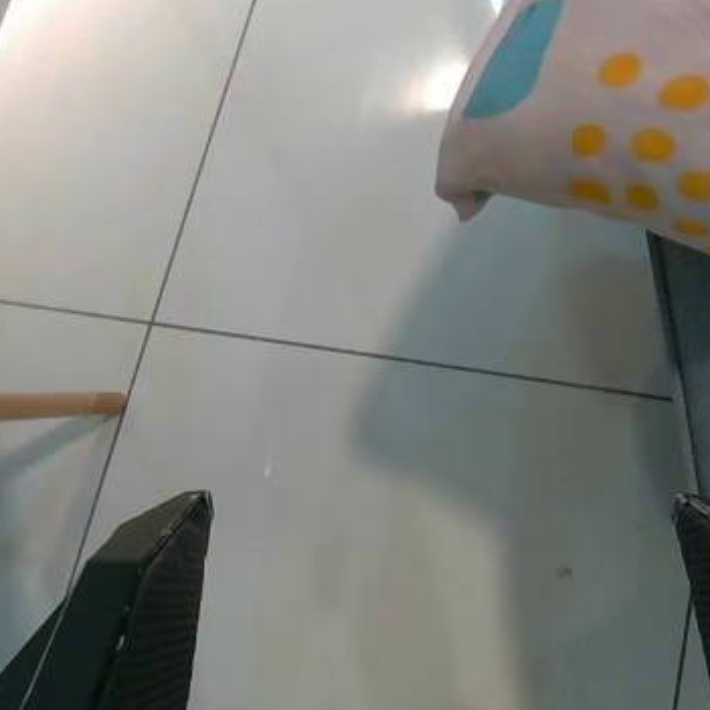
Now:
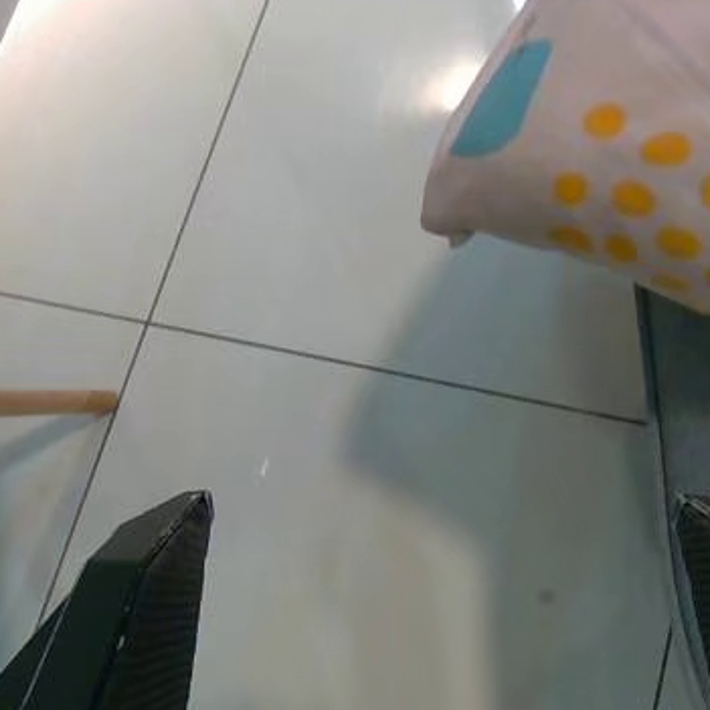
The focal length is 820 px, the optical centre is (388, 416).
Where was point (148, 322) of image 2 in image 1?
[152, 322]
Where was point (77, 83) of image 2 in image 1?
[69, 90]
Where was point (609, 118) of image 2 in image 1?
[625, 66]
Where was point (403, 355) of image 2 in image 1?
[408, 341]
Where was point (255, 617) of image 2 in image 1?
[275, 609]
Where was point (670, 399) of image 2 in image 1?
[691, 352]
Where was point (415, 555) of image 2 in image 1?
[432, 538]
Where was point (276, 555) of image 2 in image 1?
[292, 545]
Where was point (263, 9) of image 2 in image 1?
[252, 7]
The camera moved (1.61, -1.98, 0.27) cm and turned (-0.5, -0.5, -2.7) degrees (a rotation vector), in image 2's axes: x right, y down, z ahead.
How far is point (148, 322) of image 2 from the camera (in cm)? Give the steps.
Same point in image 1: (152, 322)
Lens distortion: small
With the camera's turn undone = (152, 322) rotated by (0.5, 0.5, 2.7) degrees = (164, 304)
Shift in y = 304 - 322 = -18 px
Pixels from centre = 304 - 416 = -112 px
Depth = (focal length · move down - pixels from centre · move ahead) / shift = (820 · (-1.98) - (-112) · 0.27) / (-18) = (-1623.6 - (-30.24)) / (-18) = -1593.36 / (-18) = 88.5 cm
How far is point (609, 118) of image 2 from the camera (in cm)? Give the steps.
Same point in image 1: (625, 66)
Lens distortion: small
With the camera's turn undone = (625, 66) rotated by (0.5, 0.5, 2.7) degrees = (650, 68)
Shift in y = 68 - 118 = -50 px
Pixels from centre = 68 - 416 = -348 px
Depth = (focal length · move down - pixels from centre · move ahead) / shift = (820 · (-1.98) - (-348) · 0.27) / (-50) = (-1623.6 - (-93.96)) / (-50) = -1529.64 / (-50) = 30.6 cm
